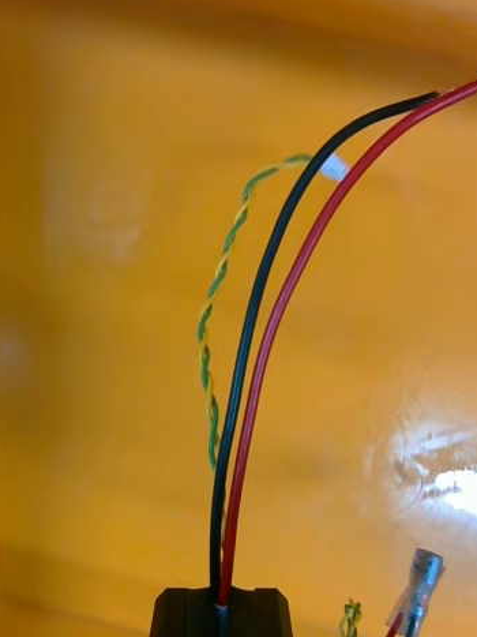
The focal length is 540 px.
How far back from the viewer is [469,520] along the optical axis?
19.7 centimetres

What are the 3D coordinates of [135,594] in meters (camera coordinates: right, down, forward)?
(-0.048, 0.129, 0.243)

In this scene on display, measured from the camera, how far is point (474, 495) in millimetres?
191

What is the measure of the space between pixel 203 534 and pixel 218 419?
6.4 centimetres

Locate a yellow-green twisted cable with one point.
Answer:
(206,315)

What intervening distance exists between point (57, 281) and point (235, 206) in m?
0.063

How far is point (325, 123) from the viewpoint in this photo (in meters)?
0.142

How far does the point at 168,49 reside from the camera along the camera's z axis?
13.8 centimetres

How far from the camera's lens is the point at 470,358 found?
0.546ft

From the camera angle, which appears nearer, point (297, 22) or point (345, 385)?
point (297, 22)

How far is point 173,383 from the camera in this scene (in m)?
0.186

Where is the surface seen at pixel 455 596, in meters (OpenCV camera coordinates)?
(0.089, 0.115, 0.217)

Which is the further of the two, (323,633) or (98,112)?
(323,633)

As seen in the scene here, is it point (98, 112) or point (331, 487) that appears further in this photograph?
point (331, 487)

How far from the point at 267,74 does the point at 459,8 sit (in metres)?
0.046

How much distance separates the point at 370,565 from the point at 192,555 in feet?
0.243

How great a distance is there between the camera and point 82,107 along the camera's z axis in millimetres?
147

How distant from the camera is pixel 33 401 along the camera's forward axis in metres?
0.198
